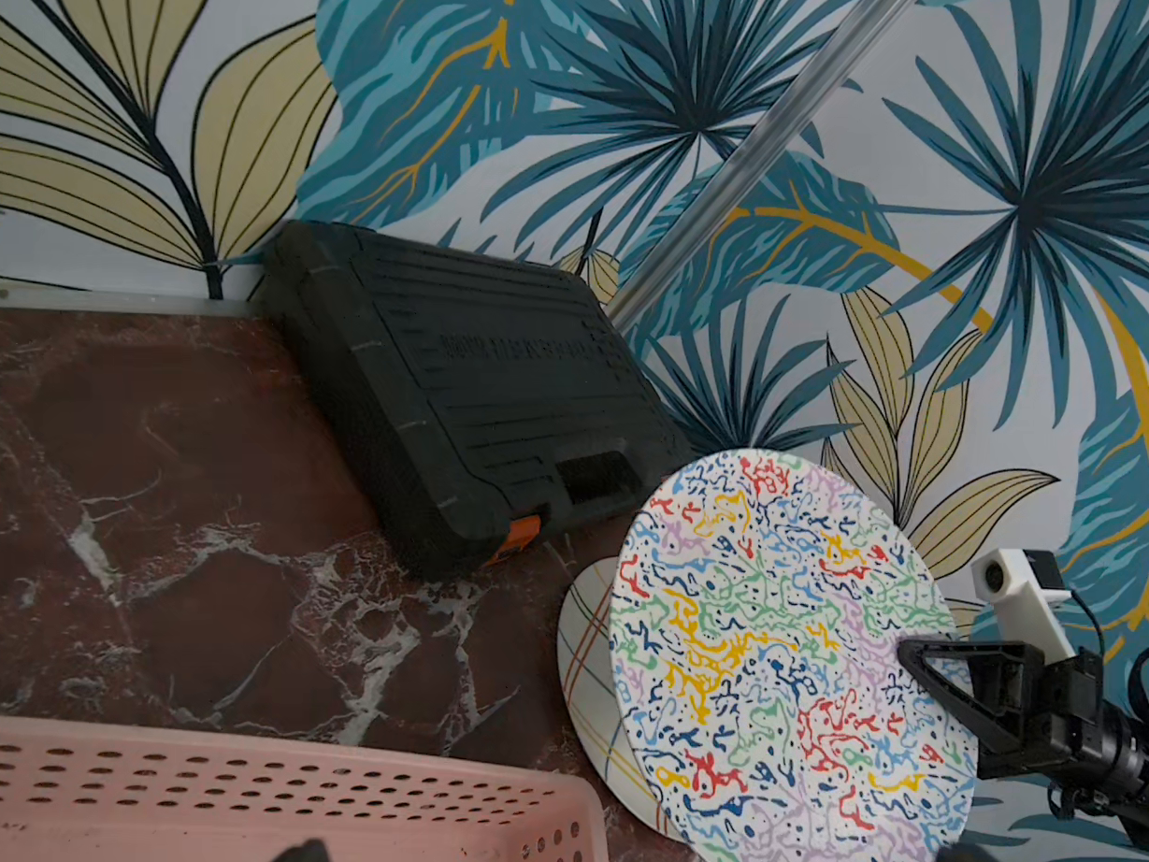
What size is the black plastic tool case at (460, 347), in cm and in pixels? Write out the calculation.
True size ~ 27.3 cm
Opposite edges: (403, 240), (559, 532)
Size in pixels = sqrt((559 - 403)**2 + (532 - 240)**2) = 331 px
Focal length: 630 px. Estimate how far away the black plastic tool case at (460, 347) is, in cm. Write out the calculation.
Distance from the camera = focal length * true size / size in pixels = 630 * 27.3 / 331 = 52.0 cm
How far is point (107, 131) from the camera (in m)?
0.37
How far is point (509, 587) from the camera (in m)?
0.53
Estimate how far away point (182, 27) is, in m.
0.35
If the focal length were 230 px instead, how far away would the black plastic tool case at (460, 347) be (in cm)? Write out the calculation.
Distance from the camera = focal length * true size / size in pixels = 230 * 27.3 / 331 = 19.0 cm
